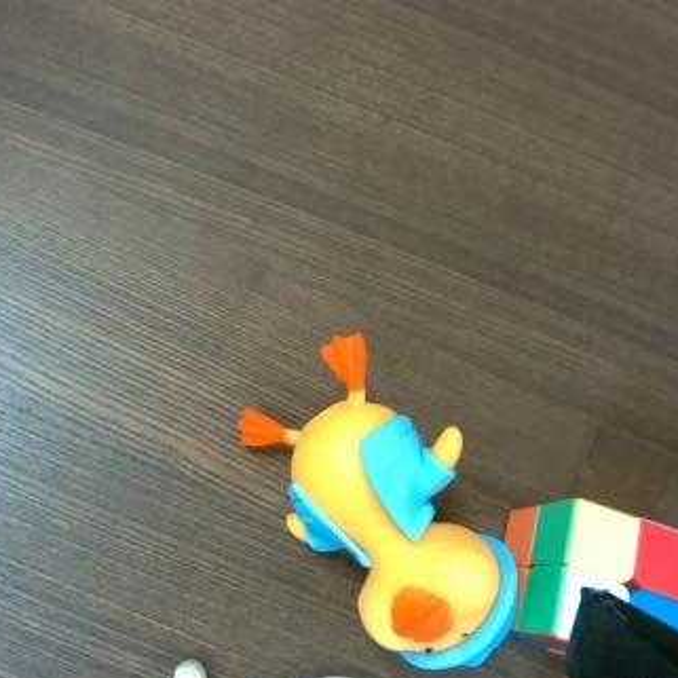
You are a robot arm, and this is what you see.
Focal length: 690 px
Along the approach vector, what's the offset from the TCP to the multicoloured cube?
approx. 118 mm
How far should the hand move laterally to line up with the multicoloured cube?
119 mm right
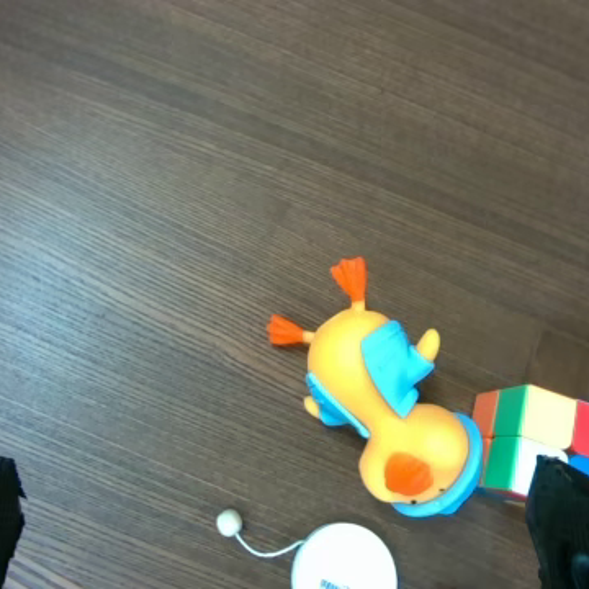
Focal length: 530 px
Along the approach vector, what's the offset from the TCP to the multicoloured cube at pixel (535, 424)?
approx. 119 mm
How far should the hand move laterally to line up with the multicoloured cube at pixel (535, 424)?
117 mm right
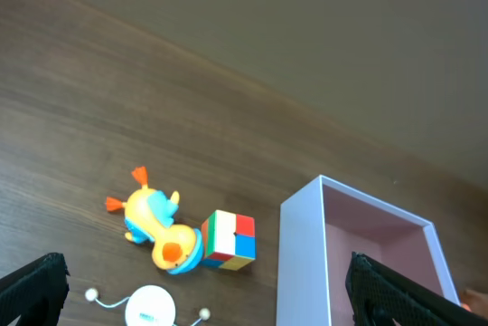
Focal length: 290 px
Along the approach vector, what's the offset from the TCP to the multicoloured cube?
approx. 186 mm
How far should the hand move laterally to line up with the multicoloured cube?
23 mm right
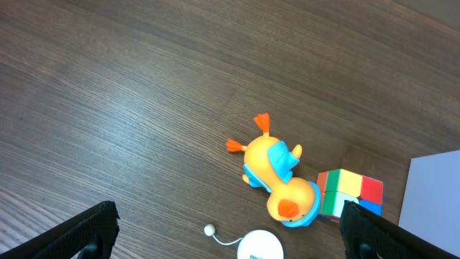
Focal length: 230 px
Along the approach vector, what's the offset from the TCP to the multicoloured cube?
approx. 118 mm
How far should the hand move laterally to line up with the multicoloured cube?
117 mm right
